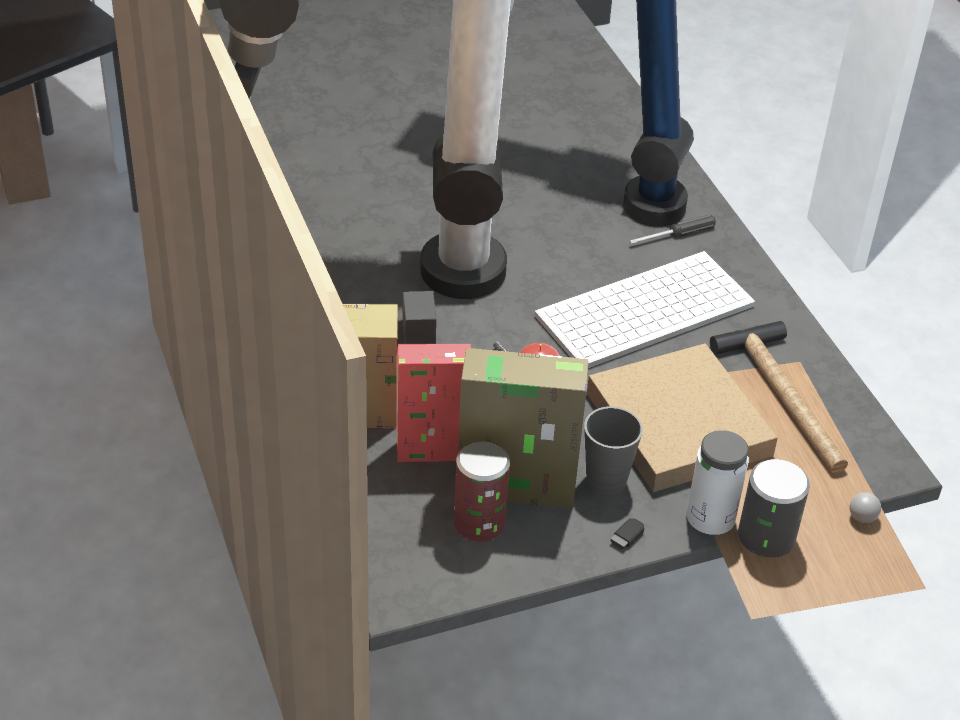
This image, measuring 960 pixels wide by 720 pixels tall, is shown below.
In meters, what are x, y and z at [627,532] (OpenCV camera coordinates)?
(0.187, 0.219, 2.104)

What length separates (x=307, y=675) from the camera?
2380 millimetres

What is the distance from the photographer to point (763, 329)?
237.7cm

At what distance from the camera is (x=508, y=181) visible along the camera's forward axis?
2653 mm

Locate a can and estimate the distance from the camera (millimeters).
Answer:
[773, 508], 2033 millimeters

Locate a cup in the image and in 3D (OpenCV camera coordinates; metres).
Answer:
(610, 448), at (0.164, 0.111, 2.089)

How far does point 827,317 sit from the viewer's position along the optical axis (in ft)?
11.657

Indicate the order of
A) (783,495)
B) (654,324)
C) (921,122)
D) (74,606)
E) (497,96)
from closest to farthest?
(783,495) → (497,96) → (654,324) → (74,606) → (921,122)

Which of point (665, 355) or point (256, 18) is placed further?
point (665, 355)

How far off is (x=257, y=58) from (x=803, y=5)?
2.667m

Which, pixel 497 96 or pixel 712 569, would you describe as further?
pixel 712 569

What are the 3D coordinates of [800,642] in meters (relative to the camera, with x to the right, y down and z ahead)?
(0.563, 0.496, 2.915)

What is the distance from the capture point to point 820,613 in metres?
2.964

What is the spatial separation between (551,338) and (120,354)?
130.2 centimetres

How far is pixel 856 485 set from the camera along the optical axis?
219.6 cm

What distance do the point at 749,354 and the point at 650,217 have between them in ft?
1.021

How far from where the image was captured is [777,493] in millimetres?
2030

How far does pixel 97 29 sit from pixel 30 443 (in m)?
0.876

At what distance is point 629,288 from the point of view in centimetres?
244.6
